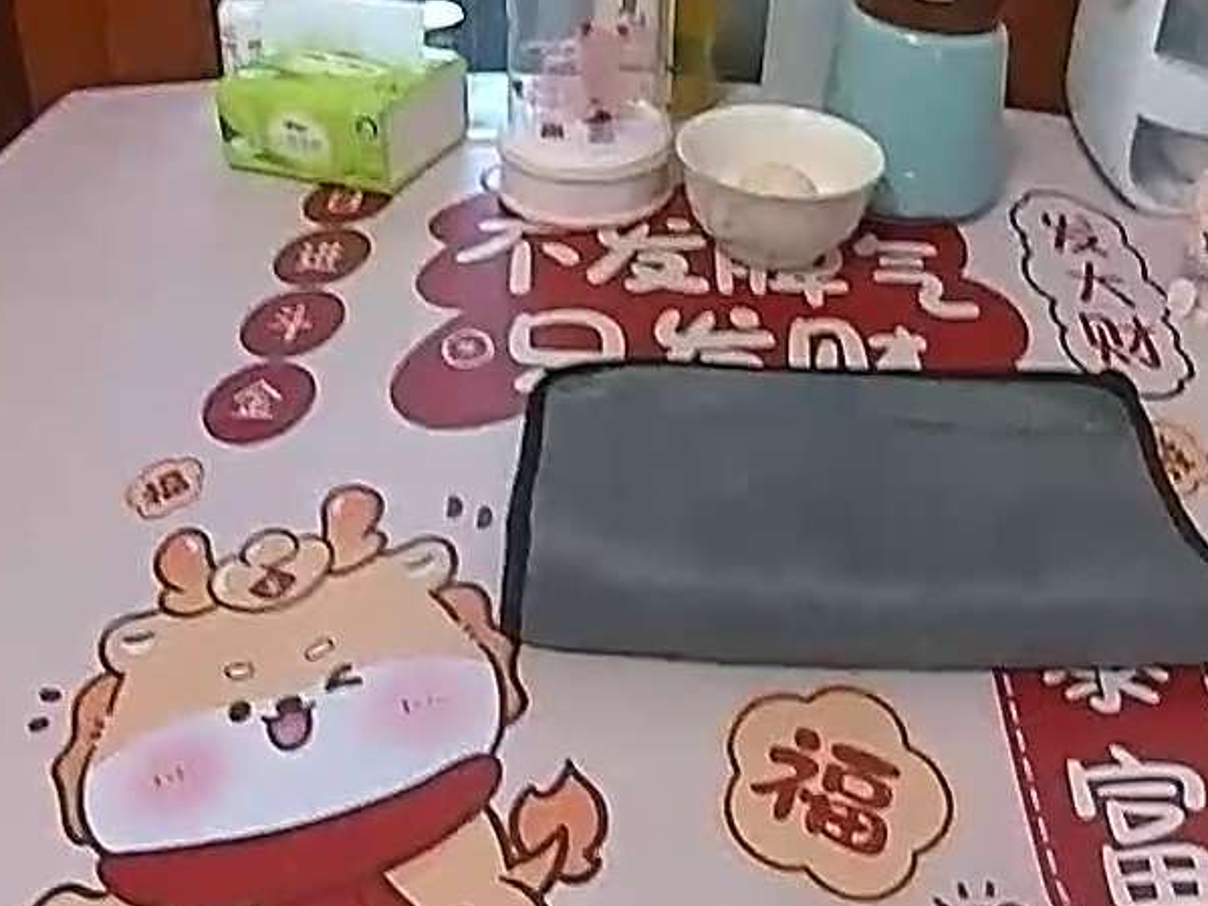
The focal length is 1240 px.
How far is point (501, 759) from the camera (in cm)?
43.1
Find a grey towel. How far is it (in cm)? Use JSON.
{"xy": [872, 515], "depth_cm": 51.4}
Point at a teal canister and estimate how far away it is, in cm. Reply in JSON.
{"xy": [926, 81], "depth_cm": 65.0}
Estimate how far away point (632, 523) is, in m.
0.49
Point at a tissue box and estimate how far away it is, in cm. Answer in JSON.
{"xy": [337, 116], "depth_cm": 66.8}
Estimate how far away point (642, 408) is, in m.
0.56
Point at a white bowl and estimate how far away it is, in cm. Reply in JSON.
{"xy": [781, 176], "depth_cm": 66.5}
